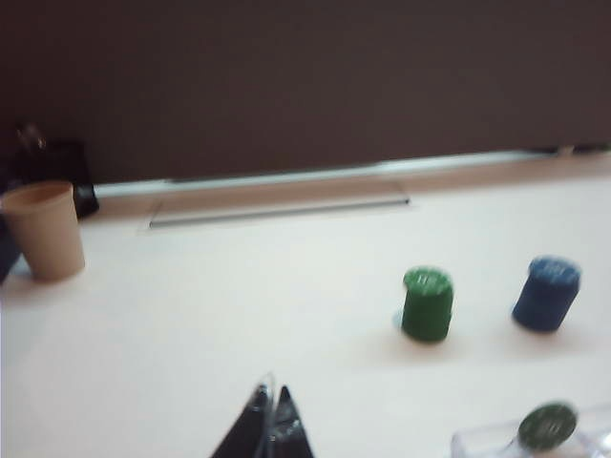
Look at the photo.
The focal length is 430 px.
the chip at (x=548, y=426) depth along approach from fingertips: 11 centimetres.
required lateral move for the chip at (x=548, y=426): Right.
